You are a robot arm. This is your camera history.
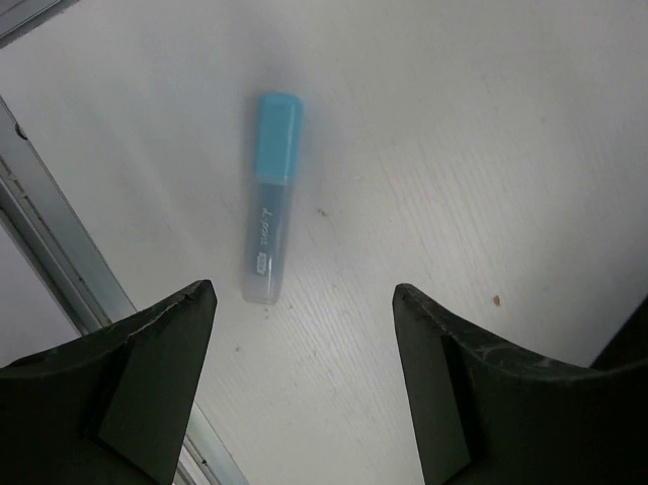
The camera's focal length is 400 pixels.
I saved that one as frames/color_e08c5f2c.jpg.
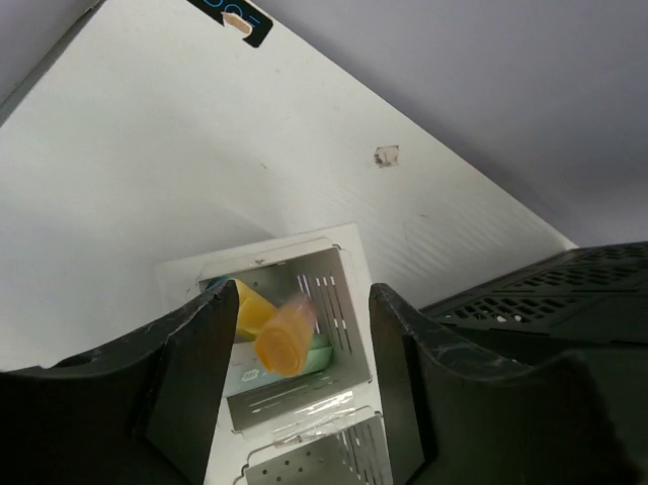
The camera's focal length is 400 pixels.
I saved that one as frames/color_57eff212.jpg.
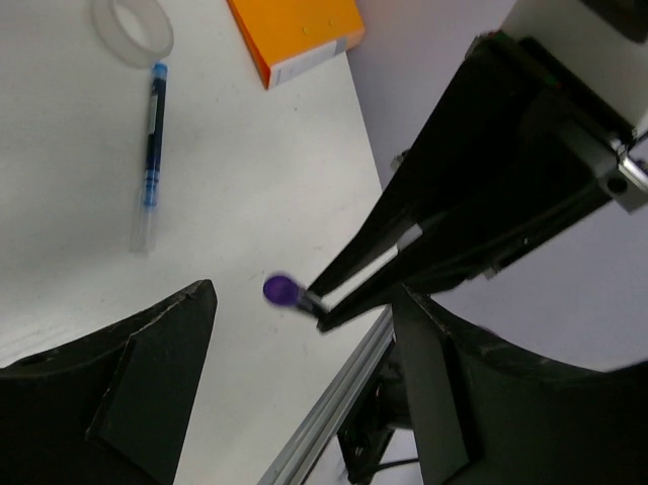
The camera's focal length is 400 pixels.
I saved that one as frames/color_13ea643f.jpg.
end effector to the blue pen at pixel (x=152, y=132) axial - 159mm
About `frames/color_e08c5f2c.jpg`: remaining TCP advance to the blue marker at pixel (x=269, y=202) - 74mm
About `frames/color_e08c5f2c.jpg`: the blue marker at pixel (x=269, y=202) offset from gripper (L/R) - 20mm left
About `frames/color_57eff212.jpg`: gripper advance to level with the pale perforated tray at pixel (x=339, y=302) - 35mm
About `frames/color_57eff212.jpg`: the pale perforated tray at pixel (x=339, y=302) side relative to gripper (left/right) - right
